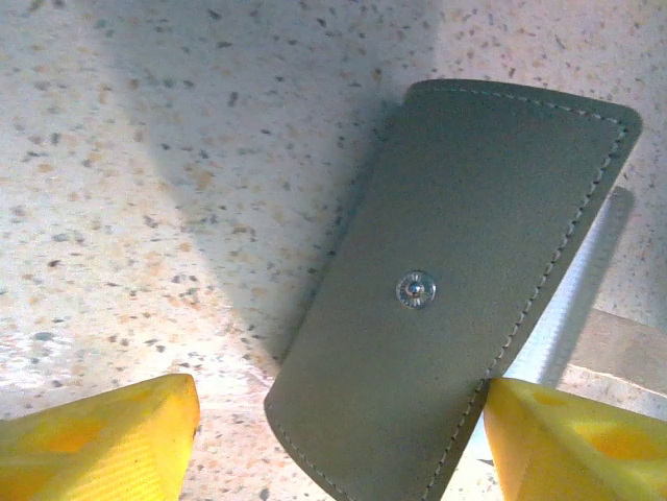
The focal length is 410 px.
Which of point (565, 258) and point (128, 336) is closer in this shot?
point (565, 258)

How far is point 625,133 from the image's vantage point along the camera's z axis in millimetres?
79

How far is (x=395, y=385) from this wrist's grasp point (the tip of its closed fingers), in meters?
0.013

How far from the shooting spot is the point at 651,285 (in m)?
0.209

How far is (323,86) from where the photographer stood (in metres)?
0.124

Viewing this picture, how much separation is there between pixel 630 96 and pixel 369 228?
152 millimetres

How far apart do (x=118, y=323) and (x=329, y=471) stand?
0.231 ft

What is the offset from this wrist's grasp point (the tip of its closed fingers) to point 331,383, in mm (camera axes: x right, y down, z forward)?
(-2, 0, 11)

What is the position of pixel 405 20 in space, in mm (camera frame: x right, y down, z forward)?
(23, -74, 130)

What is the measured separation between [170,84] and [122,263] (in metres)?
0.051

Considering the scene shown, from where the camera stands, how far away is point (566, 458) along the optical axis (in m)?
0.062

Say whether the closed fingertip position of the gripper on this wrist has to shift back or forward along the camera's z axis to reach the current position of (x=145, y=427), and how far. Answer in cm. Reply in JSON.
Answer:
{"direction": "back", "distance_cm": 2.2}

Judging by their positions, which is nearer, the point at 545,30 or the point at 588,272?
the point at 588,272

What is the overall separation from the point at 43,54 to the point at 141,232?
1.88 inches

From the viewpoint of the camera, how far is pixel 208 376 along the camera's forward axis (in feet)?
0.416

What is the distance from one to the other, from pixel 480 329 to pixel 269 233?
0.224 ft

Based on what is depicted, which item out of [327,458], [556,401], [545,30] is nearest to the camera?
[556,401]

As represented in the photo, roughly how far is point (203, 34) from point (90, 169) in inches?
1.85

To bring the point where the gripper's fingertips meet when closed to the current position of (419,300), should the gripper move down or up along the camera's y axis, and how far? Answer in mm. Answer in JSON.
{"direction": "up", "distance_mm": 23}

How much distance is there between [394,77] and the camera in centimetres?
13.3

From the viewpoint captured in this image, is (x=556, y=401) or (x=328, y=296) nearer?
(x=556, y=401)

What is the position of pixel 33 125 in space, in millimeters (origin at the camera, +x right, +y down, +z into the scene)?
(-74, -30, 99)

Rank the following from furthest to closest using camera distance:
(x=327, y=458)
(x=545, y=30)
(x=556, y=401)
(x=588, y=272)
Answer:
(x=545, y=30) > (x=588, y=272) > (x=327, y=458) > (x=556, y=401)

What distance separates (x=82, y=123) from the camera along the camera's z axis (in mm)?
102

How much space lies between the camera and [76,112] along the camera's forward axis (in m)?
0.101

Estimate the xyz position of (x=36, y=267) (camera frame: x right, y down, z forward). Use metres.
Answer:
(-0.077, 0.005, 0.104)

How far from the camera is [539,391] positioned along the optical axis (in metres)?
0.081
